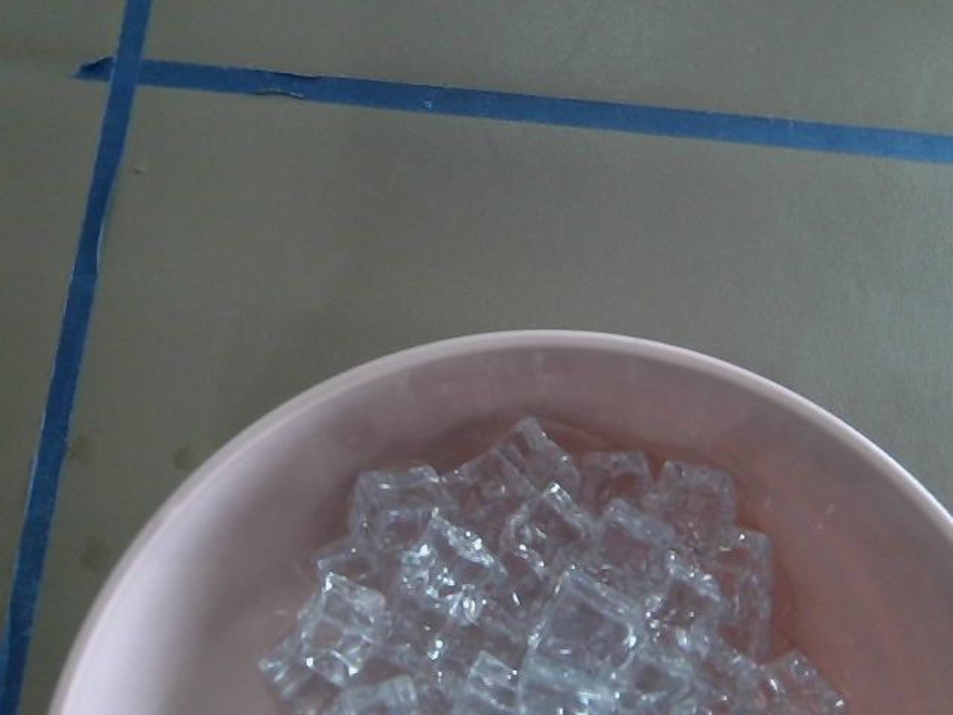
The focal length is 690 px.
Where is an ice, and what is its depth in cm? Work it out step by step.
Pixel: (614, 475)
Edges: (581, 483), (651, 483)
Size in pixels = 651 - 581 = 70 px
Physical size ≈ 1.9 cm
Depth = focal length * physical size / size in pixels = 690 * 1.9 / 70 = 18.7 cm
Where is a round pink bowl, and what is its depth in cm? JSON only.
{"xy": [213, 580], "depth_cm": 16.6}
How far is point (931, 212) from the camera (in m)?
0.239
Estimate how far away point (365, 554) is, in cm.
19.2
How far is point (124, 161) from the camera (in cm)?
25.2
